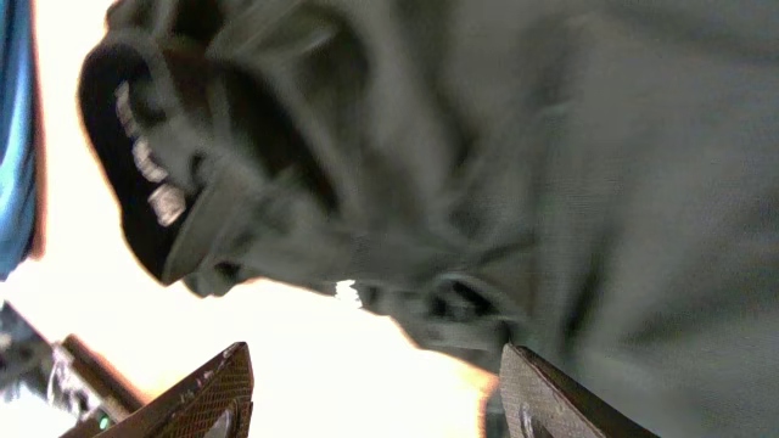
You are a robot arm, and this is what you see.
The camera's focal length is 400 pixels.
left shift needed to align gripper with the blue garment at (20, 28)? Yes
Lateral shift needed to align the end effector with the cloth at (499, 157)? Right: 4.2 centimetres
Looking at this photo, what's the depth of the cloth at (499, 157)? 14.8 centimetres
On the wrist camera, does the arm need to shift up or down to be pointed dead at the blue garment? Up
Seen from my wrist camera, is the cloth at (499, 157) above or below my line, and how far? Up: 3.0 centimetres
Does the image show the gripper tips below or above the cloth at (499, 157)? Below
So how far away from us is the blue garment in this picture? 33.4 centimetres
